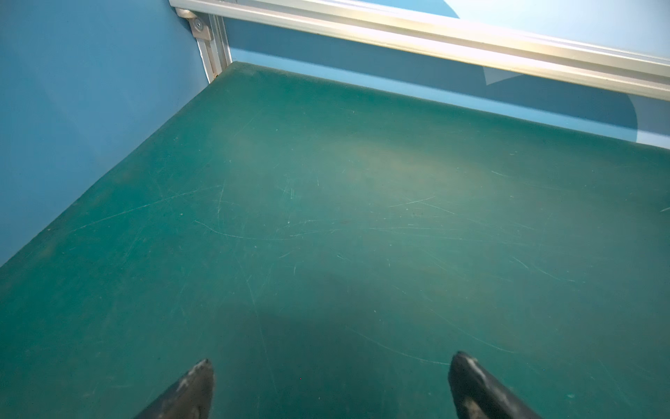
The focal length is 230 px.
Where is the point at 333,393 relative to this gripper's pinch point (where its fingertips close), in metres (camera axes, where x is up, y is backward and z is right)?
(-0.038, -0.044, 0.003)

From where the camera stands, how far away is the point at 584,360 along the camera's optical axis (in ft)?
0.528

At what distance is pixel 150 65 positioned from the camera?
28.8cm

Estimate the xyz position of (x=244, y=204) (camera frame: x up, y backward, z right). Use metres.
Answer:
(0.022, -0.209, -0.077)

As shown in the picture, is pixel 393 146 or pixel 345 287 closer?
pixel 345 287

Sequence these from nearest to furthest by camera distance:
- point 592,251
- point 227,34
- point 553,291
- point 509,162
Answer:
point 553,291
point 592,251
point 509,162
point 227,34

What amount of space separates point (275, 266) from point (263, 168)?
0.345 feet

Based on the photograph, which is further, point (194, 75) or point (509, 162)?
point (194, 75)

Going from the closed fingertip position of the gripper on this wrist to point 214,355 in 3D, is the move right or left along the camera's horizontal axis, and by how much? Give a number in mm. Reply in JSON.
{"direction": "left", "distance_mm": 70}

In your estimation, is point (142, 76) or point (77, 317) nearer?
point (77, 317)

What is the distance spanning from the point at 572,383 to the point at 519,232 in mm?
116

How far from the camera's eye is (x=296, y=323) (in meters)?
0.158

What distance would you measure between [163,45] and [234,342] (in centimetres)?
35.7

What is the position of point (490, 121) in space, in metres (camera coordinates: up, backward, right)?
(0.144, -0.328, 0.226)

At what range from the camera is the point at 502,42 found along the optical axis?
0.821ft

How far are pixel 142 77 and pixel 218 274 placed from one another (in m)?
0.271

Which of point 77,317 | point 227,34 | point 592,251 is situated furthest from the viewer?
point 227,34

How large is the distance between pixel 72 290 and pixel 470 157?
38.2 cm

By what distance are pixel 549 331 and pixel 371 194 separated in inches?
6.56

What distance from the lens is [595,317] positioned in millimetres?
180

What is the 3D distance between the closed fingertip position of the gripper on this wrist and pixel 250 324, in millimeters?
80

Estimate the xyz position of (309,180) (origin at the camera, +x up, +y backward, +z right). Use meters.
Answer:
(0.046, -0.233, -0.020)

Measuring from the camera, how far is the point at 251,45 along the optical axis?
344 millimetres

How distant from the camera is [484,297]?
18.0cm

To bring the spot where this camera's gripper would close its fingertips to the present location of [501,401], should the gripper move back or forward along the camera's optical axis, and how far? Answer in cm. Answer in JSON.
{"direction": "back", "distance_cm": 2.6}

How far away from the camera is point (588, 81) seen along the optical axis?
256 mm

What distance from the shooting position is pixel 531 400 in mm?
145
